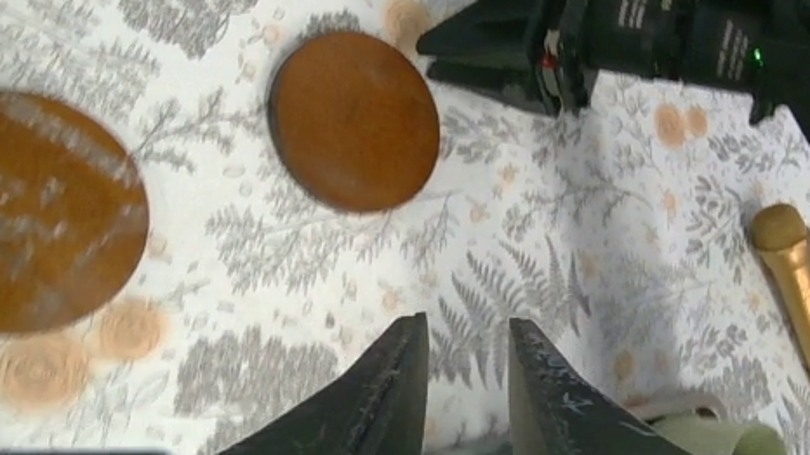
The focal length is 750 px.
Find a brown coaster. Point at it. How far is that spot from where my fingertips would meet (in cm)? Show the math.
Where the fingertips would meet: pixel (463, 335), depth ≈ 14.9 cm
Brown coaster: pixel (2, 207), depth ≈ 32.2 cm
Forward = object depth − fingertip depth = 32.2 − 14.9 = 17.3 cm
Right of the fingertips ≈ -20.3 cm
Down from the fingertips ≈ -3.3 cm
Total distance = √(forward² + right² + down²) = √(17.3² + (-20.3)² + (-3.3)²) = 26.9 cm
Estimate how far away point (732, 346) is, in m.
0.657
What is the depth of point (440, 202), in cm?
48.1
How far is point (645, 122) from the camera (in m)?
0.619
